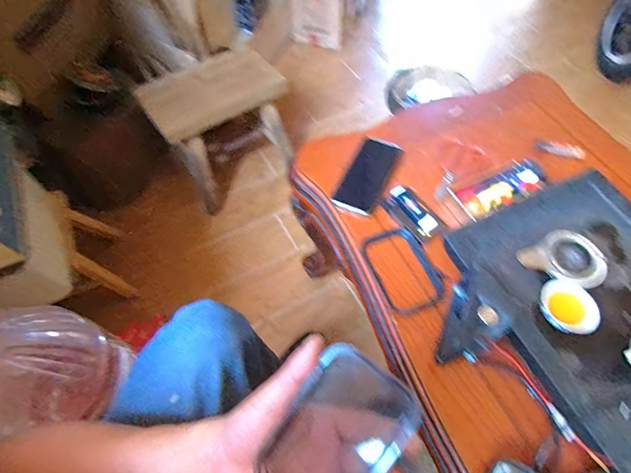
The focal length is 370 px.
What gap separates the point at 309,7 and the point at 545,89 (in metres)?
1.174

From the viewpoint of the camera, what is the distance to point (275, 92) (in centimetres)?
112.3

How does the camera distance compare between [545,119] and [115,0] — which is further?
[115,0]

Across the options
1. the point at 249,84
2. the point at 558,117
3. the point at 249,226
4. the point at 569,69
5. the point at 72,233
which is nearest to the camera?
the point at 558,117

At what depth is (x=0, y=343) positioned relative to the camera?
22.45 inches

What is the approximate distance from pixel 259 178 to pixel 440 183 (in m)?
0.768

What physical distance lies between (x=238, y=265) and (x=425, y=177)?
69.2 centimetres

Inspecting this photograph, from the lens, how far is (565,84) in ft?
4.906

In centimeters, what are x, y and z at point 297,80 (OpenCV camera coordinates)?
(-7.2, -70.4, 171.9)

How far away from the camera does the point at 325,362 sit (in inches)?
10.45

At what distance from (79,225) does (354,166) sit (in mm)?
790

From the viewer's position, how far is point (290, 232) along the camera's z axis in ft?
3.882

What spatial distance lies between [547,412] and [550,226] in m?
0.259

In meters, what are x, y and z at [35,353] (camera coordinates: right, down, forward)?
(-0.454, 0.193, 0.621)

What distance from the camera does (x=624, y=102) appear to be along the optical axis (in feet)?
4.601

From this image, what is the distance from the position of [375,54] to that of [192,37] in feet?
2.941

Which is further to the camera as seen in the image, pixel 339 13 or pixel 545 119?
pixel 339 13

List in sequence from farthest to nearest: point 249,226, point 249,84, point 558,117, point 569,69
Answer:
1. point 569,69
2. point 249,226
3. point 249,84
4. point 558,117

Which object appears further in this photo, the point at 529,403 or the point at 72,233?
the point at 72,233

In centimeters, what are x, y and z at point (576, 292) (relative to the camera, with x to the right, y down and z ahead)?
(33.0, 7.1, 43.9)

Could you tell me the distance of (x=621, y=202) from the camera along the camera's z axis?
1.756 ft

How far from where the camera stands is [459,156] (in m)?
0.656

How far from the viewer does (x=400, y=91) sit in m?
1.230
